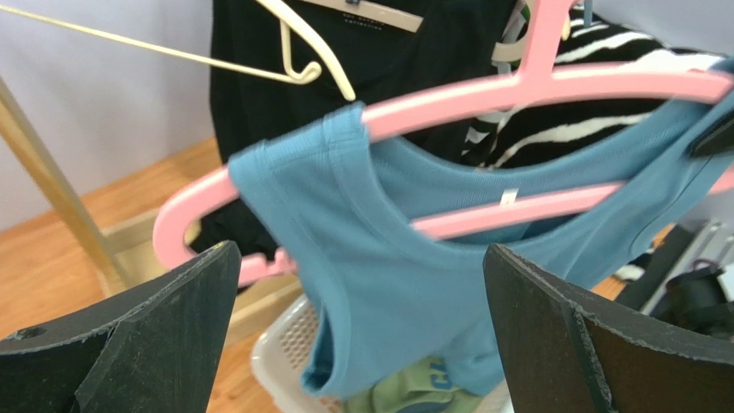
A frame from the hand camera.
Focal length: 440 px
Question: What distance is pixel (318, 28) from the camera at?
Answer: 50.9 centimetres

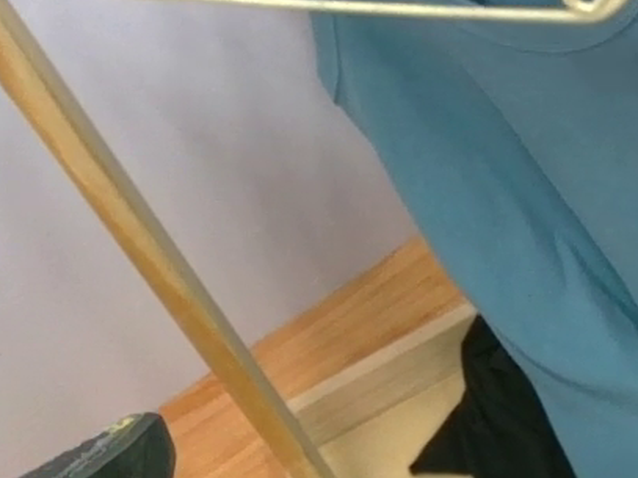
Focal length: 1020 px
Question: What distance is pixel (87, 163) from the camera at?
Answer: 48.1 centimetres

